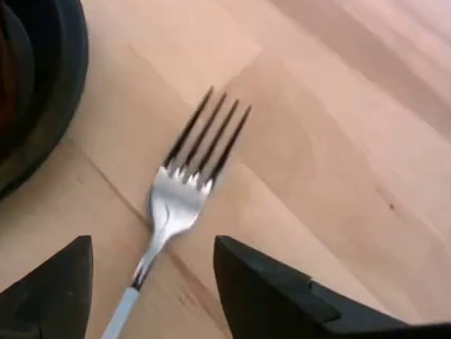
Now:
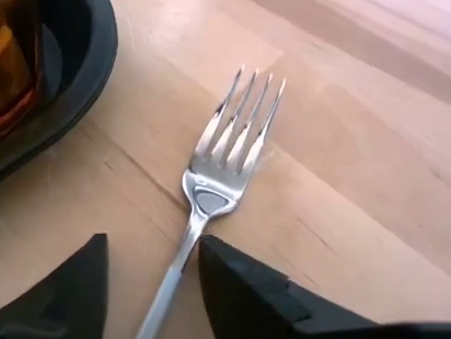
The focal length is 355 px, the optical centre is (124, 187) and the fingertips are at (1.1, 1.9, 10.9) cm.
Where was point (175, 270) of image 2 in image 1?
[133, 287]
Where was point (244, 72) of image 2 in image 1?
[215, 93]
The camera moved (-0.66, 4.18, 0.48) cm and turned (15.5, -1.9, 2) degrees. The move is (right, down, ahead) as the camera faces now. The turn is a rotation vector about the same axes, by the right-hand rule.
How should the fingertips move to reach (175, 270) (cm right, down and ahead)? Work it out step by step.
In image 1: (133, 287)
Lens distortion: small
With the camera's turn undone = (133, 287) rotated by (-15.5, 1.9, -2) degrees = (153, 402)
Parallax in y = 402 − 270 = 132 px
Pixels from centre = 402 − 187 = 215 px
Depth = (focal length × move down − pixels from centre × move ahead) / parallax = (355 × 4.18 − 215 × 0.48) / 132 = (1483.9 − 103.2) / 132 = 1380.7 / 132 = 10.5 cm
Right of the camera = (x − centre x) × depth / focal length = (175 − 124) × 10.5 / 355 = 1.5 cm
Down from the camera = (y − centre y) × depth / focal length = (270 − 187) × 10.5 / 355 = 2.5 cm
Offset = (right, down, depth) − fingertips = (1.5, 2.5, 10.5) − (1.1, 1.9, 10.9) = (0.4, 0.6, -0.4) cm
Would the fingertips close on that exact spot? yes
